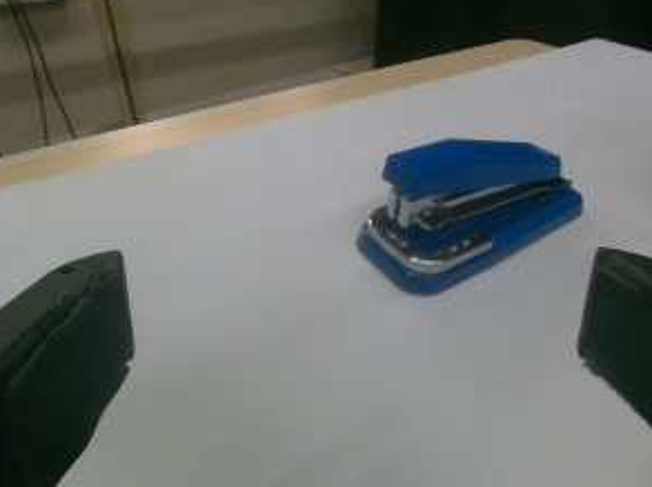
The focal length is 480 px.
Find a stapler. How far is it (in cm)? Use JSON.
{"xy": [483, 196], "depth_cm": 25.2}
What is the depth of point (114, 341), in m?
0.08
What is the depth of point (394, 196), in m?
0.23
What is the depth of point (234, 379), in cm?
19.8
